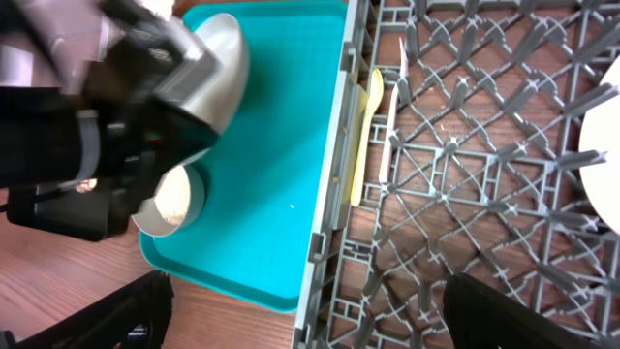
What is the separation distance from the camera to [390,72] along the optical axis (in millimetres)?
367

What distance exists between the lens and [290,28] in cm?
44.0

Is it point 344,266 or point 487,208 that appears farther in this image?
point 344,266

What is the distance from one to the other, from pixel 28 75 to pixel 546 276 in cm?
88.4

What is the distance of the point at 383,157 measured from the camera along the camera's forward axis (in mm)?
349

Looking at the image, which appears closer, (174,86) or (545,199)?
(174,86)

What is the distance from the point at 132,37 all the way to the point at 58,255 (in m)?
0.596

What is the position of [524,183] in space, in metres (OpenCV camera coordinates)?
(0.222, 0.011, 0.319)

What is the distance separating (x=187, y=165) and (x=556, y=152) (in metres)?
0.446

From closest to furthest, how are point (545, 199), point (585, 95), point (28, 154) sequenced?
point (28, 154) < point (585, 95) < point (545, 199)

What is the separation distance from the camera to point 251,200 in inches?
17.51

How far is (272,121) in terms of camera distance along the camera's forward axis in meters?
0.440

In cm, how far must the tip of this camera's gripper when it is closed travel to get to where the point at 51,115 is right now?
18.2

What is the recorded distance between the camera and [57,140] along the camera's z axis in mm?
179

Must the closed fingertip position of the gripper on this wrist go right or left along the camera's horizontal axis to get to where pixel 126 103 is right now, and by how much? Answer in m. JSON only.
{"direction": "left", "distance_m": 0.114}

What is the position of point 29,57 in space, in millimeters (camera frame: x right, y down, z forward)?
(-542, -225, 608)

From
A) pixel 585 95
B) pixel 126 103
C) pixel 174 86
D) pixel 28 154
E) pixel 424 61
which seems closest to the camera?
pixel 28 154

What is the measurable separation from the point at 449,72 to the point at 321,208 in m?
0.216

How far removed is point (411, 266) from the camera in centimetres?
35.7

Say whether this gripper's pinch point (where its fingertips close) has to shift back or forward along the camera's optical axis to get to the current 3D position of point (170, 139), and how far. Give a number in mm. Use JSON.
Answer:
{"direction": "forward", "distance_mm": 135}

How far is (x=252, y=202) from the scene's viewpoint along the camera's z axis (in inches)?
17.48

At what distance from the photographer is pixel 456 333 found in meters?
0.088

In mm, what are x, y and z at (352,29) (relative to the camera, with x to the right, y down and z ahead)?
(44, -139, 304)

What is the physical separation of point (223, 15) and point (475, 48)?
0.283 metres

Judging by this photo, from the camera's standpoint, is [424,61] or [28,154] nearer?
[28,154]

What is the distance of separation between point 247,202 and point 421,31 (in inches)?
12.35

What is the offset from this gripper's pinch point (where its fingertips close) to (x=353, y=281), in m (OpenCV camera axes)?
(0.056, 0.097, 0.288)
